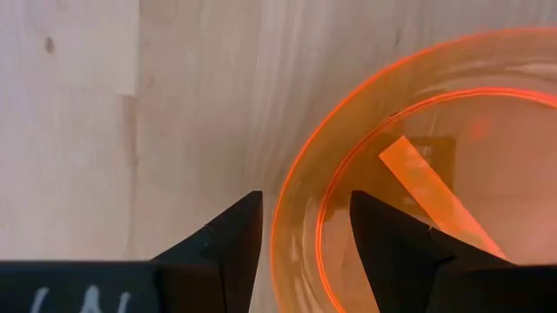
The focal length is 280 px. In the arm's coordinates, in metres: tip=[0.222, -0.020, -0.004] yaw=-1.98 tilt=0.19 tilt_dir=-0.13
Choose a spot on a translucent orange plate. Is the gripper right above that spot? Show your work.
Translucent orange plate: at (436, 139)
Going straight down, the gripper lands at: (306, 201)
Offset right in the picture: about 0.049 m
Offset up in the picture: about 0.027 m
Picture right, in the arm's axes = (cos(yaw), sin(yaw)) = (cos(-1.98), sin(-1.98)) = (-0.398, -0.917)
Picture up, in the arm's axes = (-sin(yaw), cos(yaw)) = (0.917, -0.398)
Move = offset right * picture right + offset up * picture up = 0.049 * (-0.398, -0.917) + 0.027 * (0.917, -0.398) = (0.005, -0.056) m
Goal = tip + move = (0.222, -0.020) + (0.005, -0.056) = (0.227, -0.076) m
Length of the move = sqrt(0.005^2 + (-0.056)^2) = 0.056 m
Lined up (within 0.02 m)? 0.056 >= 0.02, so no
